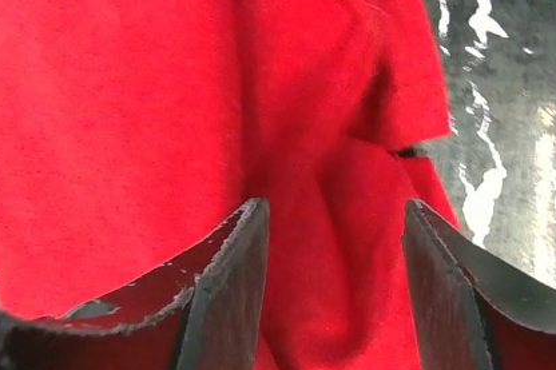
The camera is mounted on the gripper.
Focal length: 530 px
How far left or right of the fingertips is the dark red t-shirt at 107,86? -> 0.071 m to the left
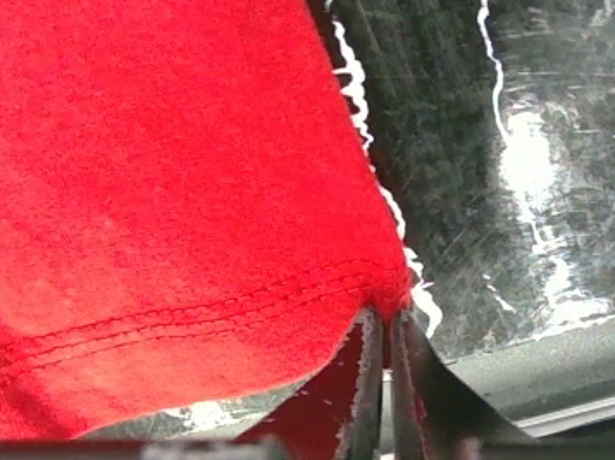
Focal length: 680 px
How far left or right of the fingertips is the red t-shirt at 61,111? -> 0.059 m to the left
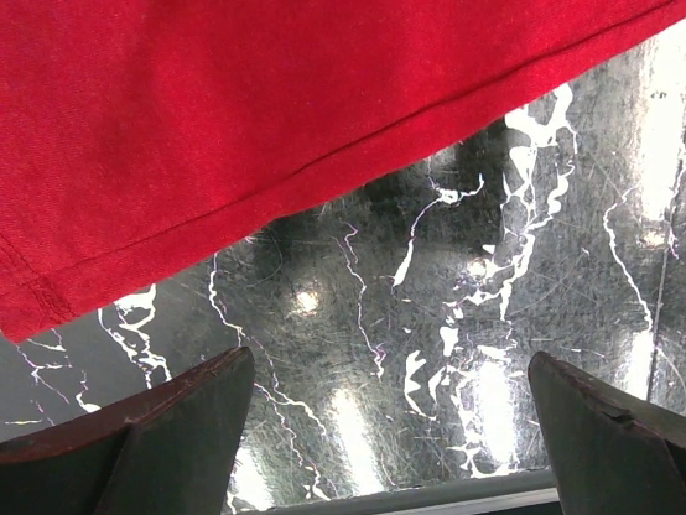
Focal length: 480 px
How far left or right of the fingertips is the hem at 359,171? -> 0.011 m to the left
